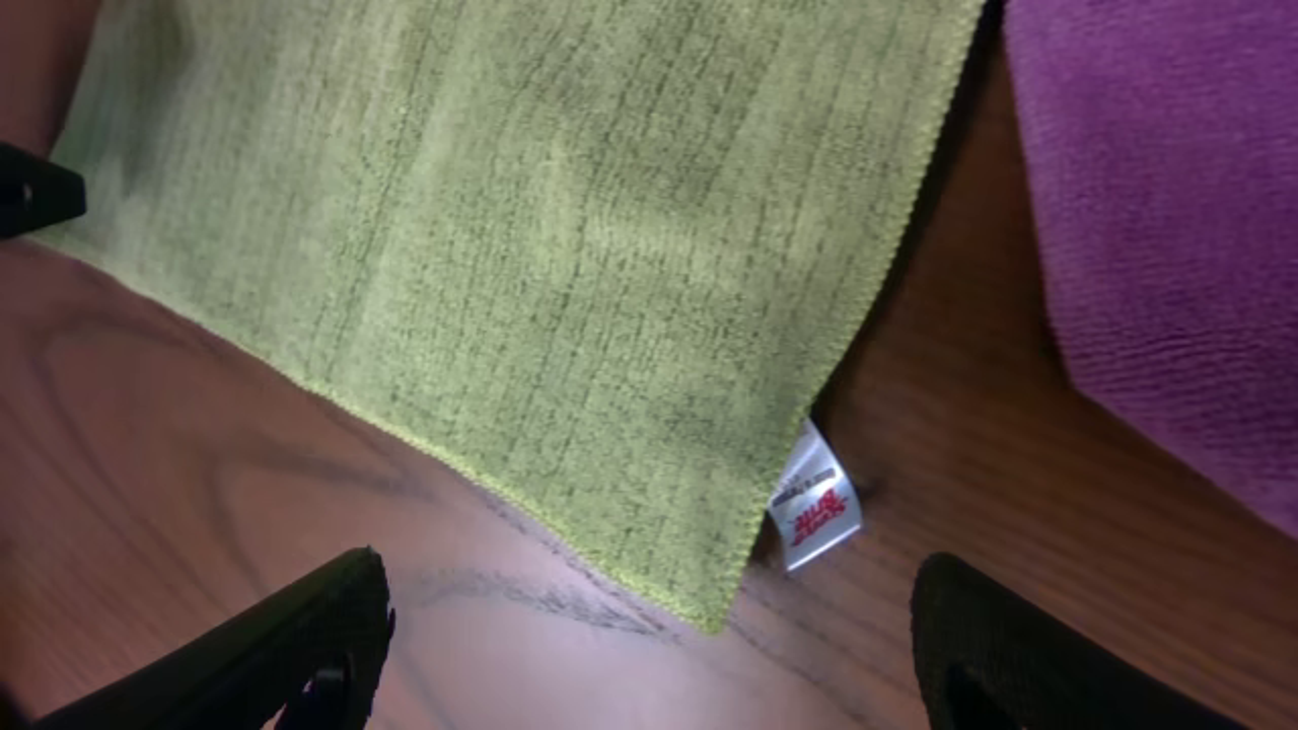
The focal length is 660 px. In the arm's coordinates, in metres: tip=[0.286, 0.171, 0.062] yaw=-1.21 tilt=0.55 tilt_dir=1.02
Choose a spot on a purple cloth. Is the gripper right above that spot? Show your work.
Purple cloth: at (1157, 82)
Where the gripper would land: (732, 518)
Error right in the image ≈ 0.079 m
Error up in the image ≈ 0.089 m
Image right, in the arm's axes = (cos(yaw), sin(yaw)) = (cos(-1.21), sin(-1.21)) = (0.353, -0.936)
Image up, in the arm's axes = (-sin(yaw), cos(yaw)) = (0.936, 0.353)
Move = error right × image right + error up × image up = 0.079 × (0.353, -0.936) + 0.089 × (0.936, 0.353) = (0.111, -0.043) m
Target = tip + move = (0.286, 0.171) + (0.111, -0.043) = (0.397, 0.128) m
Distance to move = √(0.111² + (-0.043)²) = 0.119 m
Lined up (within 0.02 m)? 0.119 ≥ 0.02, so no
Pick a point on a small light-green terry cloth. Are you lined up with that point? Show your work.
Small light-green terry cloth: at (530, 213)
Where the gripper would land: (732, 518)
Error right in the image ≈ -0.062 m
Error up in the image ≈ 0.077 m
Image right, in the arm's axes = (cos(yaw), sin(yaw)) = (cos(-1.21), sin(-1.21)) = (0.353, -0.936)
Image up, in the arm's axes = (-sin(yaw), cos(yaw)) = (0.936, 0.353)
Move = error right × image right + error up × image up = -0.062 × (0.353, -0.936) + 0.077 × (0.936, 0.353) = (0.050, 0.085) m
Target = tip + move = (0.286, 0.171) + (0.050, 0.085) = (0.336, 0.256) m
Distance to move = √(0.050² + 0.085²) = 0.099 m
Lined up (within 0.02 m)? 0.099 ≥ 0.02, so no
